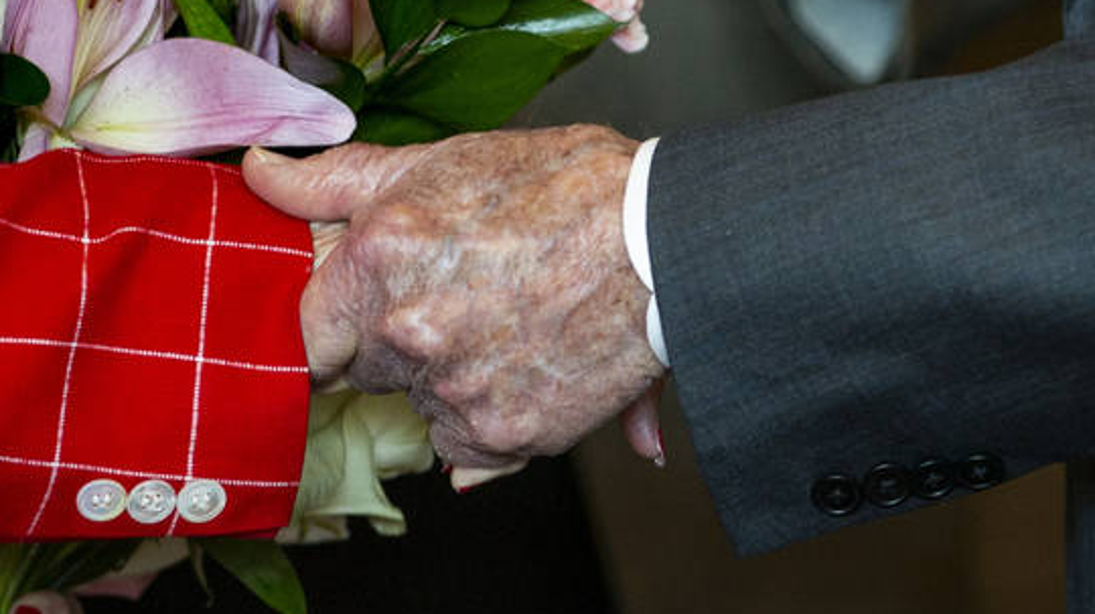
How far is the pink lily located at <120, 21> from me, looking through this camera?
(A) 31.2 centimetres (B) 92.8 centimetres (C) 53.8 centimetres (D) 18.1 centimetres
(B) 92.8 centimetres

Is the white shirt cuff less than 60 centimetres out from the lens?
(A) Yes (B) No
(B) No

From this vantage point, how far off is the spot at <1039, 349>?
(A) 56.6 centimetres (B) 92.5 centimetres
(B) 92.5 centimetres

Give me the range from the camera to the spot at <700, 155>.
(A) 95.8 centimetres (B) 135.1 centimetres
(A) 95.8 centimetres

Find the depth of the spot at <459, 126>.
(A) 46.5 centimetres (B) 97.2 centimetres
(B) 97.2 centimetres

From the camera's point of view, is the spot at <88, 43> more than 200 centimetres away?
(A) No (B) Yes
(A) No

